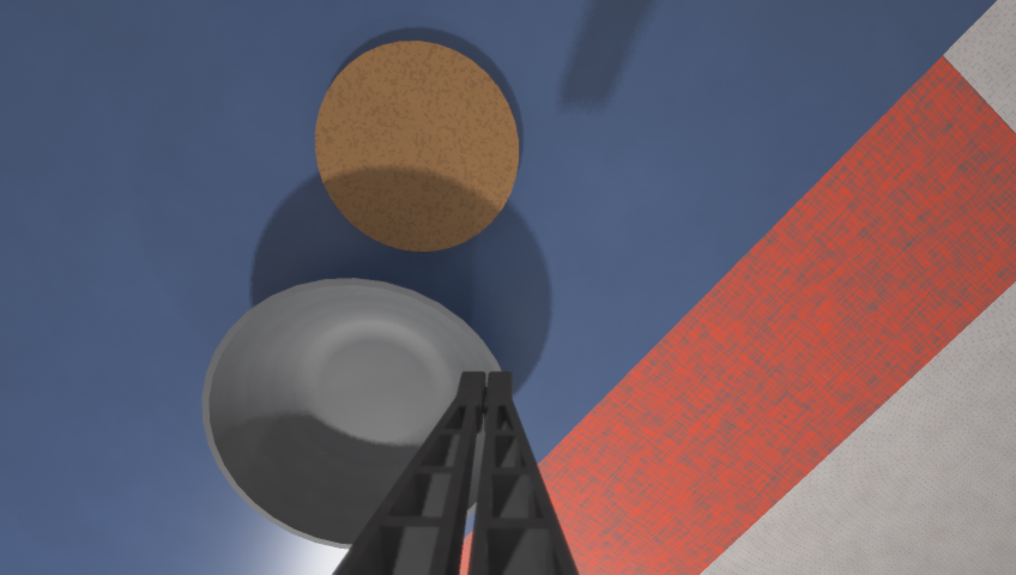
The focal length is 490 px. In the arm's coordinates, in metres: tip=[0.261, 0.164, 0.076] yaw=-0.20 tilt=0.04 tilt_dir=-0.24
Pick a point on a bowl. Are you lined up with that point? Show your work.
Bowl: at (334, 400)
Spot straight below the gripper: (489, 315)
Error right in the picture: about -0.079 m
Error up in the picture: about -0.044 m
Picture right, in the arm's axes = (cos(yaw), sin(yaw)) = (cos(-0.20), sin(-0.20)) = (0.980, -0.199)
Picture up, in the arm's axes = (-sin(yaw), cos(yaw)) = (0.199, 0.980)
Move = error right * picture right + error up * picture up = -0.079 * (0.980, -0.199) + (-0.044) * (0.199, 0.980) = (-0.086, -0.027) m
Goal = tip + move = (0.261, 0.164) + (-0.086, -0.027) = (0.175, 0.137) m
Distance to move = sqrt((-0.086)^2 + (-0.027)^2) = 0.090 m
Lined up (within 0.02 m)? 0.090 >= 0.02, so no
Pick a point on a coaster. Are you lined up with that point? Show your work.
Coaster: at (416, 146)
Spot straight below the gripper: (489, 315)
Error right in the picture: about -0.032 m
Error up in the picture: about 0.080 m
Picture right, in the arm's axes = (cos(yaw), sin(yaw)) = (cos(-0.20), sin(-0.20)) = (0.980, -0.199)
Picture up, in the arm's axes = (-sin(yaw), cos(yaw)) = (0.199, 0.980)
Move = error right * picture right + error up * picture up = -0.032 * (0.980, -0.199) + 0.080 * (0.199, 0.980) = (-0.015, 0.085) m
Goal = tip + move = (0.261, 0.164) + (-0.015, 0.085) = (0.246, 0.249) m
Distance to move = sqrt((-0.015)^2 + 0.085^2) = 0.086 m
Lined up (within 0.02 m)? 0.086 >= 0.02, so no
